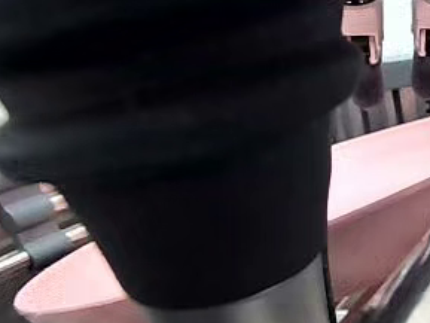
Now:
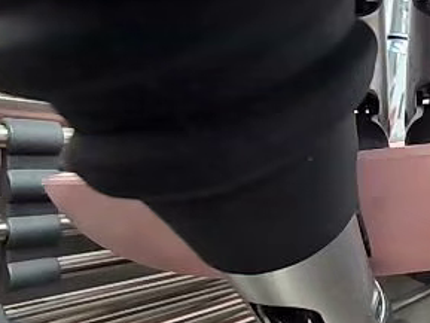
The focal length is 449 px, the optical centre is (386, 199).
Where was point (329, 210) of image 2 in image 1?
on the gripper
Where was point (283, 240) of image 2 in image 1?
on the gripper
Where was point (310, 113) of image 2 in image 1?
on the gripper
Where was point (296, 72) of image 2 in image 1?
on the gripper
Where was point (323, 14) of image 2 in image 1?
on the gripper
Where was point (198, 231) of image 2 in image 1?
on the gripper
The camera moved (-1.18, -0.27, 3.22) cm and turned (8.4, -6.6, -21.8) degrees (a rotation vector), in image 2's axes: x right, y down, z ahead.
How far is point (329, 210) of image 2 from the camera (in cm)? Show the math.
Match in image 1: it moves with the camera, so can't triangulate
Depth by eye ~ 6.5 cm
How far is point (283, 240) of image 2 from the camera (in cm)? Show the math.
Match in image 1: it moves with the camera, so can't triangulate
Depth by eye ~ 6.3 cm
